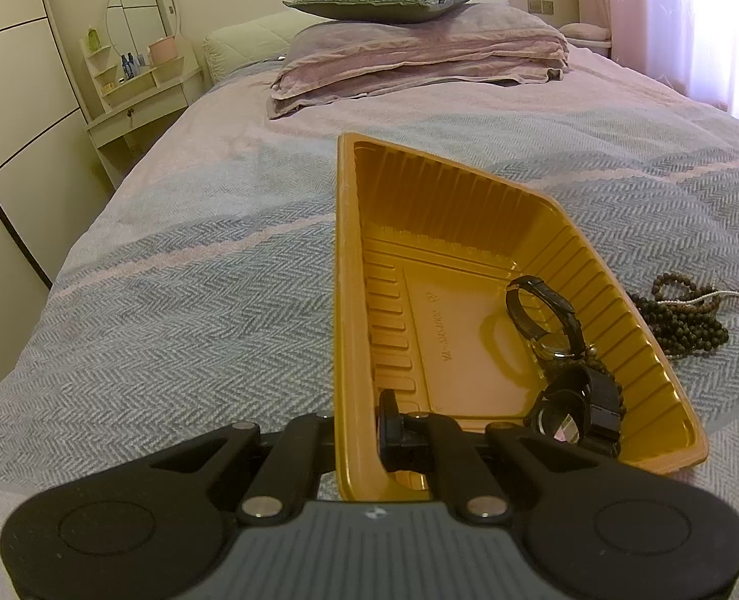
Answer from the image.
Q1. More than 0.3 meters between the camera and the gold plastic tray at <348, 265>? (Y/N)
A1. N

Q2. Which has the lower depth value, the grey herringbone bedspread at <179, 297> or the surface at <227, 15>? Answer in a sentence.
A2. It's the grey herringbone bedspread at <179, 297>.

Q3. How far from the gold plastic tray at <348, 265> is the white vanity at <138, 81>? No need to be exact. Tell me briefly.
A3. 2.06 meters or so.

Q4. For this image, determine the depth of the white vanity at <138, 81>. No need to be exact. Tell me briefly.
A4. 1.45 meters.

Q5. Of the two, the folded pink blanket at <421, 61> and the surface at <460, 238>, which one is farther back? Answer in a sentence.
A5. The more distant is the folded pink blanket at <421, 61>.

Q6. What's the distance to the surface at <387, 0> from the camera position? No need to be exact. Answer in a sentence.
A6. It's about 0.67 meters away.

